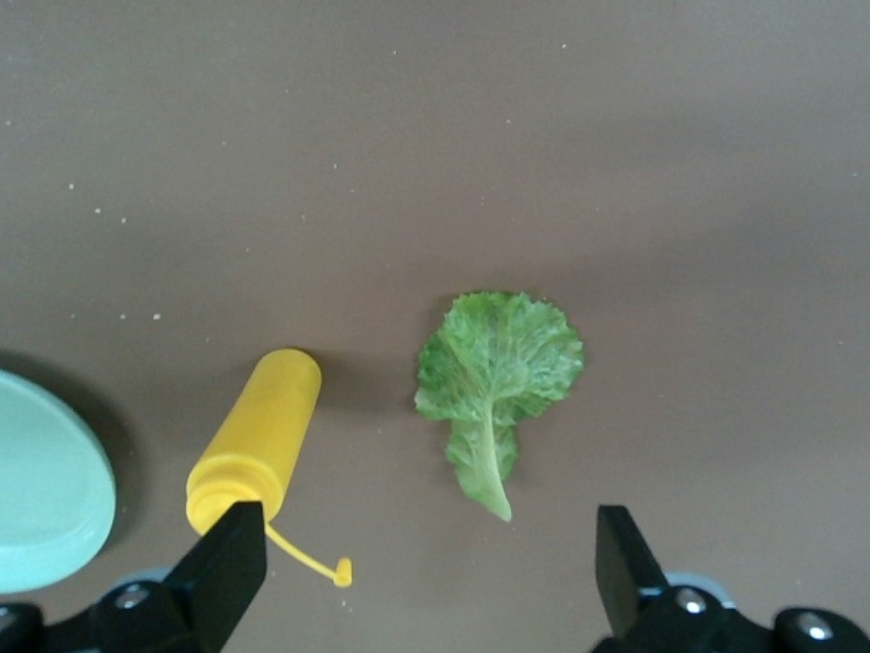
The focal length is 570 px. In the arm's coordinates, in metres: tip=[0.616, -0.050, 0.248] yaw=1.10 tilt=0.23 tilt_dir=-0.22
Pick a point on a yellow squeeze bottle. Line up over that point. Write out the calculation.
Yellow squeeze bottle: pixel (248, 463)
Where the gripper would land: (432, 277)
Error right in the image ≈ -0.095 m
Error up in the image ≈ -0.057 m
Image right, in the arm's axes = (cos(yaw), sin(yaw)) = (cos(1.10), sin(1.10)) = (0.454, 0.891)
Image up, in the arm's axes = (-sin(yaw), cos(yaw)) = (-0.891, 0.454)
Move = error right · image right + error up · image up = -0.095 · (0.454, 0.891) + (-0.057) · (-0.891, 0.454) = (0.008, -0.111) m
Target = tip + move = (0.616, -0.050) + (0.008, -0.111) = (0.624, -0.161) m
Distance to move = √(0.008² + (-0.111)²) = 0.111 m
Lined up already (within 0.02 m)? 0.111 ≥ 0.02, so no
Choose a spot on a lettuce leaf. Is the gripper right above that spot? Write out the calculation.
Lettuce leaf: pixel (504, 358)
Where the gripper would land: (432, 277)
Error right in the image ≈ 0.049 m
Error up in the image ≈ -0.056 m
Image right, in the arm's axes = (cos(yaw), sin(yaw)) = (cos(1.10), sin(1.10)) = (0.454, 0.891)
Image up, in the arm's axes = (-sin(yaw), cos(yaw)) = (-0.891, 0.454)
Move = error right · image right + error up · image up = 0.049 · (0.454, 0.891) + (-0.056) · (-0.891, 0.454) = (0.072, 0.018) m
Target = tip + move = (0.616, -0.050) + (0.072, 0.018) = (0.688, -0.032) m
Distance to move = √(0.072² + 0.018²) = 0.074 m
Lined up (within 0.02 m)? 0.074 ≥ 0.02, so no
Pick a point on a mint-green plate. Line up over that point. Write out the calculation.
Mint-green plate: pixel (53, 473)
Where the gripper would land: (432, 277)
Error right in the image ≈ -0.289 m
Error up in the image ≈ -0.144 m
Image right, in the arm's axes = (cos(yaw), sin(yaw)) = (cos(1.10), sin(1.10)) = (0.454, 0.891)
Image up, in the arm's axes = (-sin(yaw), cos(yaw)) = (-0.891, 0.454)
Move = error right · image right + error up · image up = -0.289 · (0.454, 0.891) + (-0.144) · (-0.891, 0.454) = (-0.003, -0.323) m
Target = tip + move = (0.616, -0.050) + (-0.003, -0.323) = (0.613, -0.373) m
Distance to move = √((-0.003)² + (-0.323)²) = 0.323 m
Lined up already (within 0.02 m)? 0.323 ≥ 0.02, so no
